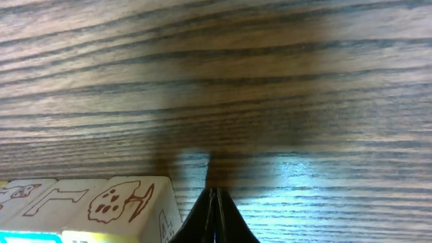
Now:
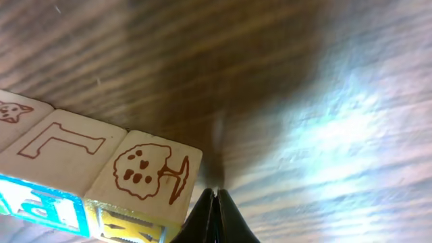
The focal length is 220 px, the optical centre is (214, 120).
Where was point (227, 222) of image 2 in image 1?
on the gripper
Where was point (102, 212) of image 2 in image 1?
out of view
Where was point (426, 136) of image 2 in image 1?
out of view
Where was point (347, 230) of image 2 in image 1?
out of view
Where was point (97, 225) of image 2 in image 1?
out of view
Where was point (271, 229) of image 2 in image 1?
out of view
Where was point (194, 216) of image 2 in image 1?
on the gripper
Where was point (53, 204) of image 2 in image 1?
out of view
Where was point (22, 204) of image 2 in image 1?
out of view
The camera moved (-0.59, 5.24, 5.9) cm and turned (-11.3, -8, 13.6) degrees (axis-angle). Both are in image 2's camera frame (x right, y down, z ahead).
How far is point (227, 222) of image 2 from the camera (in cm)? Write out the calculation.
Match in image 1: it moves with the camera, so can't triangulate
Depth ≈ 6.4 cm
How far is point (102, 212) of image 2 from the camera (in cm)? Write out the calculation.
Match in image 1: out of view, so can't triangulate
Depth ≈ 7.0 cm
